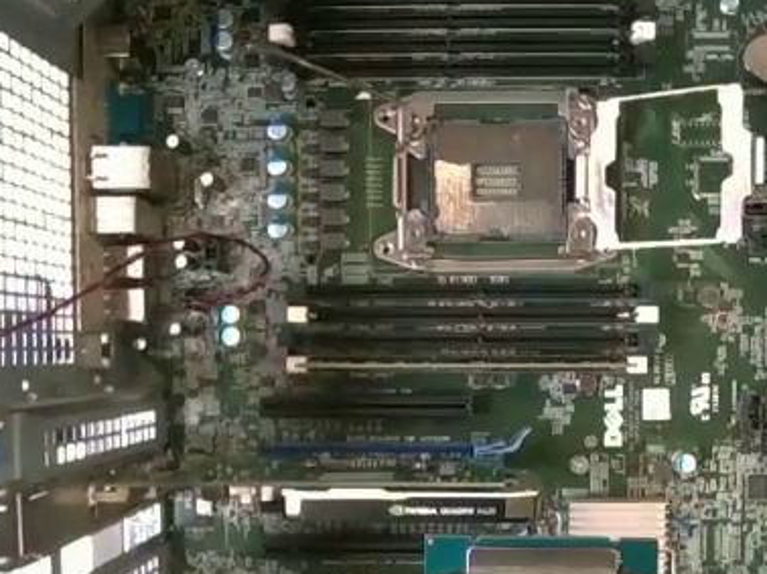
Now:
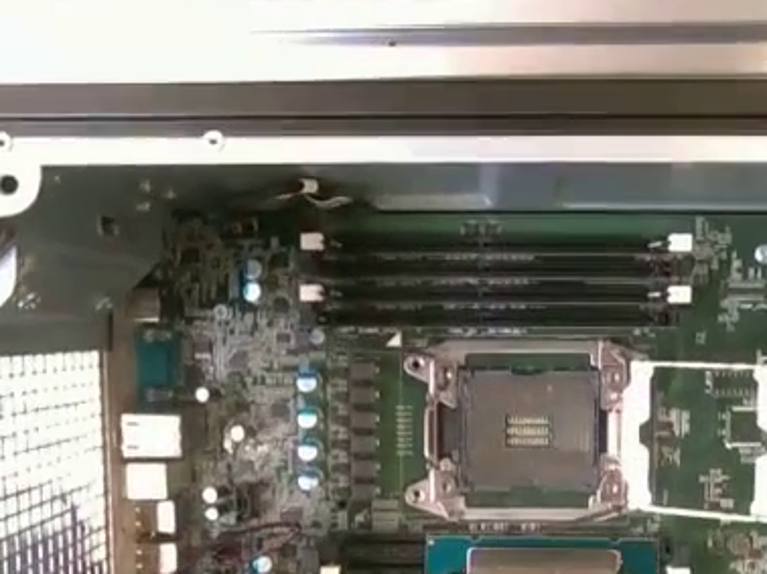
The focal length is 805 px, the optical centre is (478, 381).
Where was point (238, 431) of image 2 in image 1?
[208, 177]
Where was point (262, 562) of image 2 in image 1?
[231, 312]
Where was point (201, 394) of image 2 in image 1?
[172, 141]
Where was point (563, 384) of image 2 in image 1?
[530, 134]
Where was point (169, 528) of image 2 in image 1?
[137, 273]
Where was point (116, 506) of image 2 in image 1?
[84, 238]
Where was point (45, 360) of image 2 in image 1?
[10, 43]
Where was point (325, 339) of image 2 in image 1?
[296, 92]
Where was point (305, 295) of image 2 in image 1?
[274, 34]
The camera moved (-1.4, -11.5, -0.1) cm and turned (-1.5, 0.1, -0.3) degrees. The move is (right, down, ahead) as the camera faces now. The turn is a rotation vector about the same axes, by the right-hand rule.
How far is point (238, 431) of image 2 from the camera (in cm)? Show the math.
In image 1: (208, 177)
Lens distortion: small
Without the rotation = (208, 177) rotated by (1.5, -0.1, 0.3) degrees = (206, 153)
Parallax in y = 153 − 431 = -278 px
Pixels from centre = 153 − 381 = -228 px
Depth = (focal length × move down − pixels from centre × move ahead) ÷ parallax = (805 × (-11.5) − (-228) × (-0.1)) ÷ (-278) = (-9257.5 − 22.8) ÷ (-278) = -9280.3 ÷ (-278) = 33.4 cm
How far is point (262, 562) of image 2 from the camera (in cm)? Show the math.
In image 1: (231, 312)
Lens distortion: small
Without the rotation = (231, 312) rotated by (1.5, -0.1, 0.3) degrees = (229, 289)
Parallax in y = 289 − 562 = -273 px
Pixels from centre = 289 − 381 = -92 px
Depth = (focal length × move down − pixels from centre × move ahead) ÷ parallax = (805 × (-11.5) − (-92) × (-0.1)) ÷ (-273) = (-9257.5 − 9.2) ÷ (-273) = -9266.7 ÷ (-273) = 33.9 cm
